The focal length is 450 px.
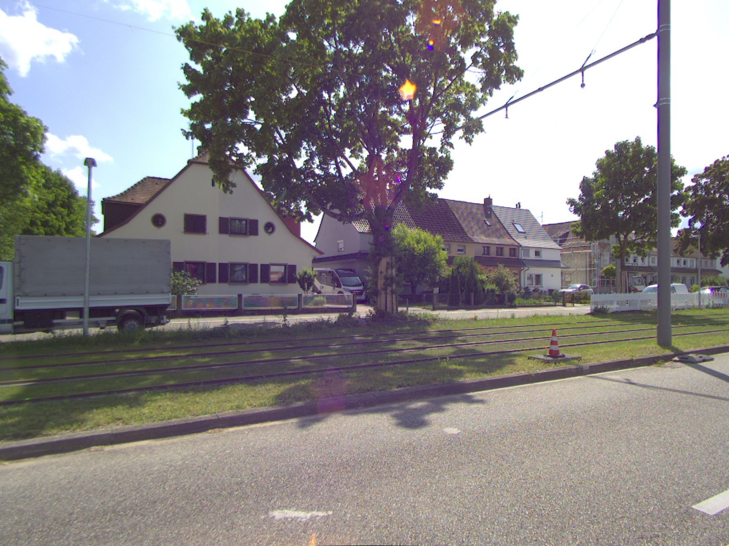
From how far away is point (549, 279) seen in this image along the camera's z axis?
4939cm

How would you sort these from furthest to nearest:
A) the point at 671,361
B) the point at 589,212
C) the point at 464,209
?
1. the point at 464,209
2. the point at 589,212
3. the point at 671,361

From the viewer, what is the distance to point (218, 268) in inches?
1095

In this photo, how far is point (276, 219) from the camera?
29.8 meters

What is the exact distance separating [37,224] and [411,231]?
2914 centimetres

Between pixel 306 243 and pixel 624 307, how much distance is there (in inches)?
790

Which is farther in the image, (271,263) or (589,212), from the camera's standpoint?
(271,263)

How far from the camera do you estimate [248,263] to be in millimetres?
28867

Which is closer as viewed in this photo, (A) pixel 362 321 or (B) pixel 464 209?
(A) pixel 362 321

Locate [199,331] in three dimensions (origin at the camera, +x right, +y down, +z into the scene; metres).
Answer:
(-4.52, 1.54, 12.35)

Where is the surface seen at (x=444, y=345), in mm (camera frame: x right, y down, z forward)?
(1944, 1696, 10859)

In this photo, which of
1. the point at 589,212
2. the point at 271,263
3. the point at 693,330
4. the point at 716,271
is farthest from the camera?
the point at 716,271

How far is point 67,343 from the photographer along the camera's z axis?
421 inches

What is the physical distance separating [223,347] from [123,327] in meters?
3.64

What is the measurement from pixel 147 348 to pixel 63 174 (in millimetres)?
38352

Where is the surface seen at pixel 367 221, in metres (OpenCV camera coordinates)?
(0.11, -2.03, 18.49)

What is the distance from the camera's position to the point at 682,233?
3664 centimetres

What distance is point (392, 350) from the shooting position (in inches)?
401

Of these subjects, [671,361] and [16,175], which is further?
[16,175]

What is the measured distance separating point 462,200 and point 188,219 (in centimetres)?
3071

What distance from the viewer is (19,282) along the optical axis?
11.9 m

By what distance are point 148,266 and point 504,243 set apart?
3891cm

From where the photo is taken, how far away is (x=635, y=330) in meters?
14.4
